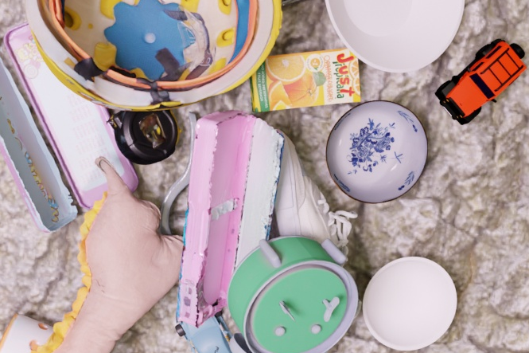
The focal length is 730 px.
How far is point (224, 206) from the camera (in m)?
0.722
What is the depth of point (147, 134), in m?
0.767
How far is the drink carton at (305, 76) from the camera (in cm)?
80.1
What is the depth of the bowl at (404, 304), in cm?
85.1
